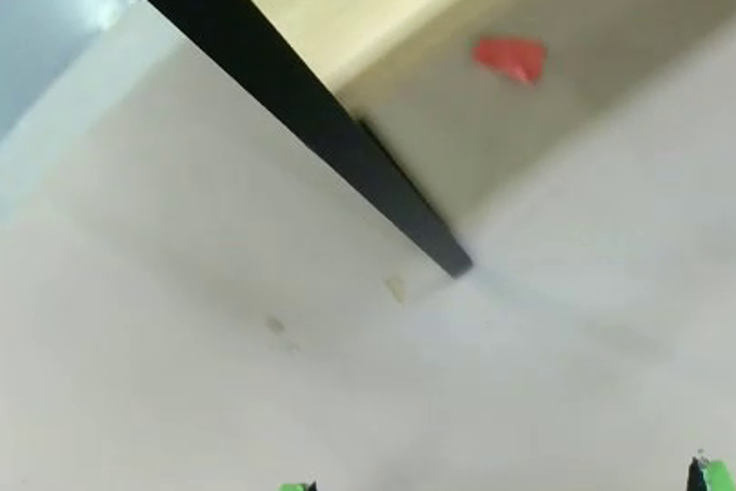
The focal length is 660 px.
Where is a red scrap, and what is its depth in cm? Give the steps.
Pixel: (517, 57)
Edges: (475, 50), (543, 64)
Apparent span = sqrt((543 - 475)^2 + (64 - 50)^2) = 69 px
True span ≈ 3.3 cm
Depth = focal length * true span / apparent span = 660 * 3.3 / 69 = 31.6 cm
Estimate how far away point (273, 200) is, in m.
0.308
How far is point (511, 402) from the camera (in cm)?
27.3
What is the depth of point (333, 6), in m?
0.131
